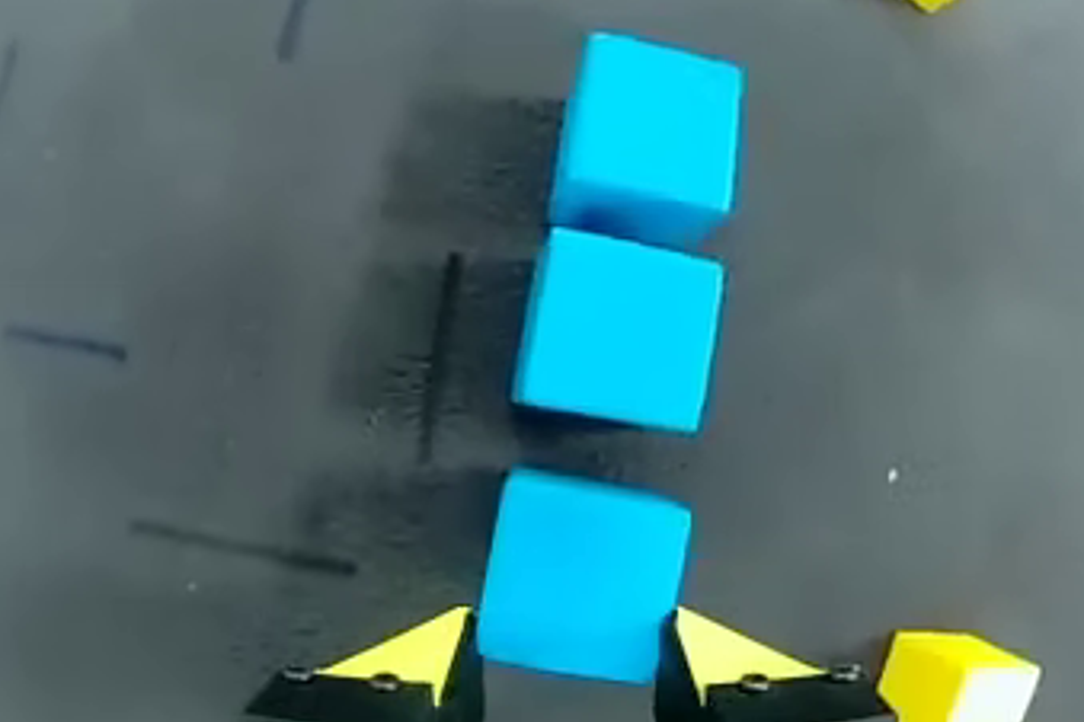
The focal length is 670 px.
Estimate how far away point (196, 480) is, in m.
0.126
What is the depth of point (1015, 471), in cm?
15.8
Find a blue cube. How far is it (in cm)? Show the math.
Position in the image: (589, 557)
Edge pixels: (491, 561), (676, 598)
Size in pixels = √((676 - 491)² + (598 - 561)²) = 189 px
Real size ≈ 3.1 cm
Depth = focal length × real size / size in pixels = 670 × 3.1 / 189 = 11.0 cm
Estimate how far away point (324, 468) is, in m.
0.130
